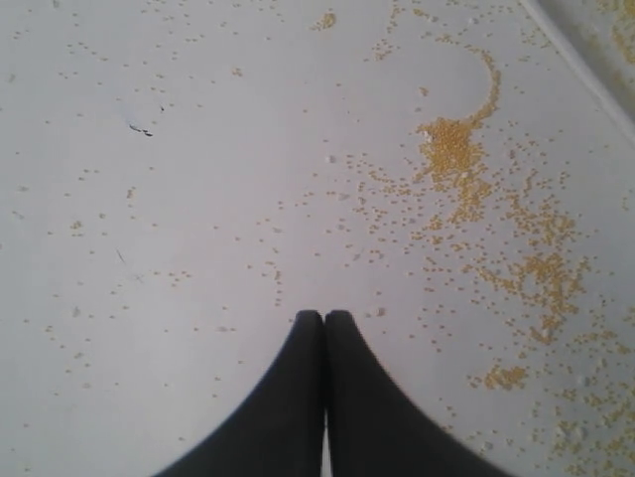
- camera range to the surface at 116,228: 0.260m.
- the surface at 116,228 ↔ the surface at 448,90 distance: 0.192m.
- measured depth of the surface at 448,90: 0.266m.
